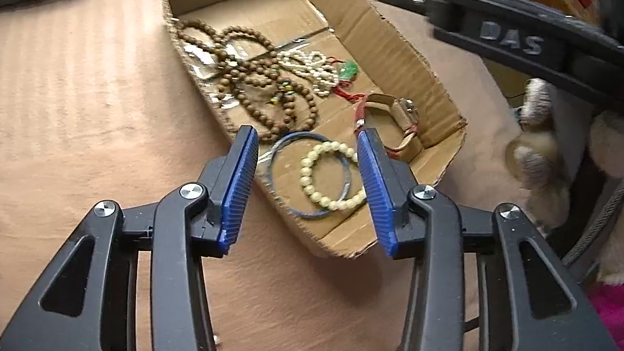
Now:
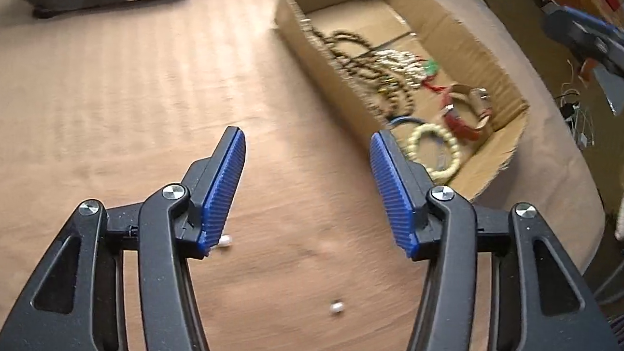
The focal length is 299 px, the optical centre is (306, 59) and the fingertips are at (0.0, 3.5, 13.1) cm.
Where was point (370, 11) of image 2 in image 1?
[281, 3]
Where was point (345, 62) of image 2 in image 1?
[230, 66]
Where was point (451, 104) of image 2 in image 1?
[364, 118]
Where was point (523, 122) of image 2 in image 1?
[459, 141]
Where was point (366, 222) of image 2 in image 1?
[247, 253]
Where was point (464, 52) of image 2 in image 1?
[389, 55]
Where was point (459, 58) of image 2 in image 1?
[382, 61]
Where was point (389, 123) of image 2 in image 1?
[279, 139]
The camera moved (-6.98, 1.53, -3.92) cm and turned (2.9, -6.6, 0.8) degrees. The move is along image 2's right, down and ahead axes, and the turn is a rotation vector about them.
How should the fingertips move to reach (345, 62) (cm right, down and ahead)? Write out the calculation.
Same point in image 1: (230, 66)
Lens distortion: small
Corrected for the turn = (230, 66) rotated by (-2.9, 6.6, -0.8) degrees = (266, 82)
Parallax in x = 266 - 345 = -79 px
Pixels from centre = 266 - 306 = -40 px
Depth = (focal length * move right - pixels from centre * move ahead) / parallax = (299 * (-6.98) - (-40) * (-3.92)) / (-79) = (-2087.02 - 156.8) / (-79) = -2243.82 / (-79) = 28.4 cm
Right of the camera = (x - centre x) * depth / focal length = (345 - 306) * 28.4 / 299 = 3.7 cm
Down from the camera = (y - centre y) * depth / focal length = (62 - 59) * 28.4 / 299 = 0.3 cm
Offset = (right, down, depth) - fingertips = (3.7, 0.3, 28.4) - (0.0, 3.5, 13.1) = (3.7, -3.2, 15.3) cm
Is that point where the fingertips would close? no
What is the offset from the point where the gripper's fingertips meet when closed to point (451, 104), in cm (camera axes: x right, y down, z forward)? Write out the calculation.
Same point in image 1: (364, 118)
Lens distortion: too large to triangulate
Estimated depth: about 27.4 cm
Right of the camera: about 14.7 cm
Down from the camera: about 4.5 cm
Offset = (right, down, depth) - fingertips = (14.7, 4.5, 27.4) - (0.0, 3.5, 13.1) = (14.7, 1.0, 14.3) cm
Is that point where the fingertips would close? no
